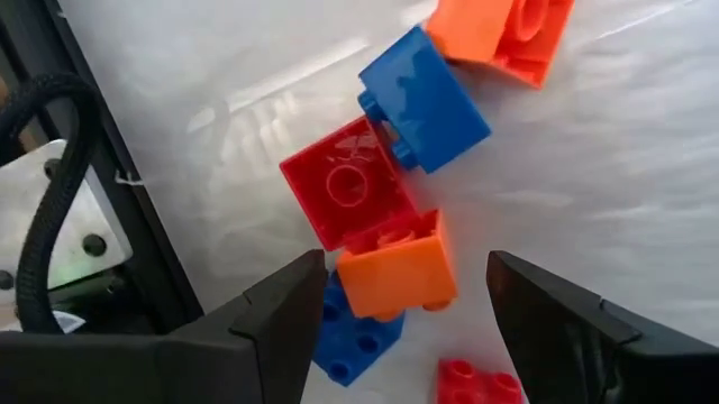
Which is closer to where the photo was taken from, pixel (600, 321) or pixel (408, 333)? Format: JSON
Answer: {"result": "pixel (600, 321)"}
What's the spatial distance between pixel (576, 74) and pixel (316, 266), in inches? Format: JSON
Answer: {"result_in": 3.6}
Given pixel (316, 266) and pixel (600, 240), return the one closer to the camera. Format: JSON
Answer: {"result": "pixel (316, 266)"}
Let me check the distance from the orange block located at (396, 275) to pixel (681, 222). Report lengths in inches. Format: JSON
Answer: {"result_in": 3.5}
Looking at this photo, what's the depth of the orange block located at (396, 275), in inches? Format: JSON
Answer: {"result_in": 4.0}
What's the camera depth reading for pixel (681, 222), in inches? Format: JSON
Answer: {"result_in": 4.3}
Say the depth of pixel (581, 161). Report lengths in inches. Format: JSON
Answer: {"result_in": 4.3}
